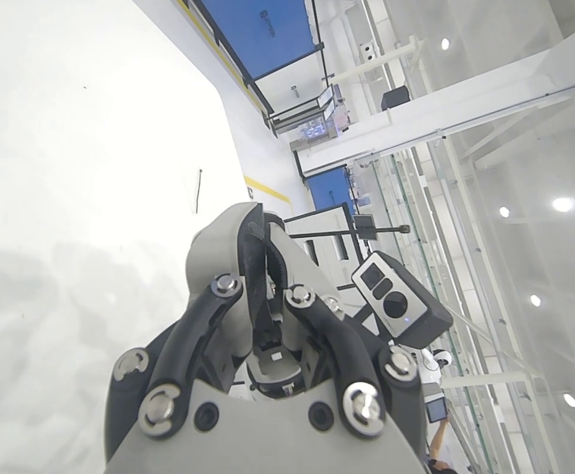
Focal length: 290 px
Work out how far pixel column 358, row 99 is from pixel column 222, row 11. Answer in metres. Use a full sentence.
The distance from pixel column 358, row 99 to pixel column 222, row 11 is 2.78 m.
Which has the larger depth value, pixel column 222, row 11 or pixel column 462, row 333? Use a full sentence.
Between pixel column 462, row 333 and pixel column 222, row 11, the one that lies farther from the camera is pixel column 462, row 333.
How far is pixel column 341, row 11 from me, looking through this camera? Answer in metres. Use a full sentence.
From the viewpoint of this photo, pixel column 341, row 11 is 4.02 m away.
Between pixel column 341, row 11 and pixel column 415, row 26, how far is it? Answer in metres. Use a full sentence.
The actual distance between pixel column 415, row 26 and pixel column 341, row 11 is close to 1.12 m.
